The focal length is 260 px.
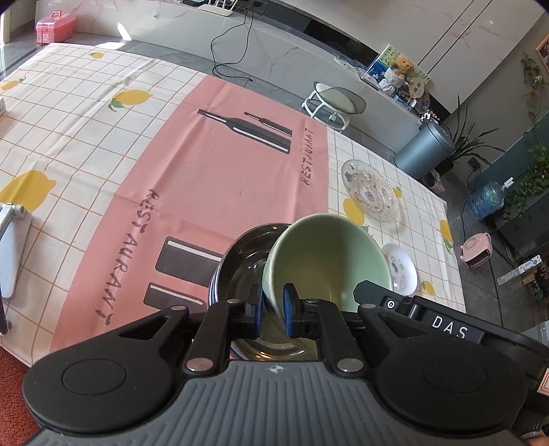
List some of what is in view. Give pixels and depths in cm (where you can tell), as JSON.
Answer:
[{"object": "pale green bowl", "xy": [329, 254], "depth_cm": 19.8}, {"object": "small white dish", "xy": [399, 269], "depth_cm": 40.8}, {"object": "clear patterned glass plate", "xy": [371, 191]}, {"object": "steel bowl", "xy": [240, 268], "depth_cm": 19.2}]

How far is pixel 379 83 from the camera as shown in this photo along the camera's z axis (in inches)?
54.76

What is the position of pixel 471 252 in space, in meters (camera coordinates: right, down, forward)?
(1.315, 0.158, 1.341)

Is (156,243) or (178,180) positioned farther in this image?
(178,180)

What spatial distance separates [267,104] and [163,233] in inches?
14.39

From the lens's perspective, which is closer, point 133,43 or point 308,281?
point 308,281

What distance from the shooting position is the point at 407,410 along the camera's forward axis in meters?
0.039

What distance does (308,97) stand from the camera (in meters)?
1.325

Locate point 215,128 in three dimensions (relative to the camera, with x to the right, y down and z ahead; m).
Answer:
(-0.098, -0.166, 0.392)

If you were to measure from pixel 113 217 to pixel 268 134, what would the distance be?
298 millimetres

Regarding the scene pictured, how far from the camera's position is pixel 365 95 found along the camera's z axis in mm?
1349

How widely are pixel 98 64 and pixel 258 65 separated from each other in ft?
3.767

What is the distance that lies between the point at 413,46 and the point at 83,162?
1.850m

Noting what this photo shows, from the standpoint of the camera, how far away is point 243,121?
0.430 meters

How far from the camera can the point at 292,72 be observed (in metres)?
1.304

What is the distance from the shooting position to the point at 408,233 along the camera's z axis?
485 mm

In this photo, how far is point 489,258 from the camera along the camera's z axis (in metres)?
1.723

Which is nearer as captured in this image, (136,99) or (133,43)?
(136,99)
